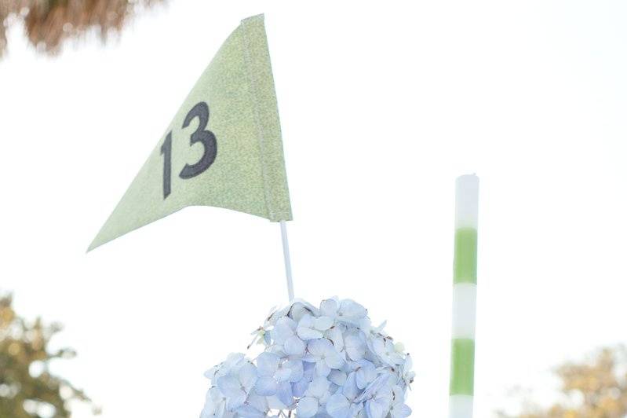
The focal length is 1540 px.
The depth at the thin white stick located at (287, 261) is 1.2 m.
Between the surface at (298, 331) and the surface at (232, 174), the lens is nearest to the surface at (298, 331).
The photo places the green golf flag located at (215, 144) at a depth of 1.3 m.
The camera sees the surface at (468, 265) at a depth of 1.1 m.
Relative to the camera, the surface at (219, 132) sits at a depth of 1.3 m.
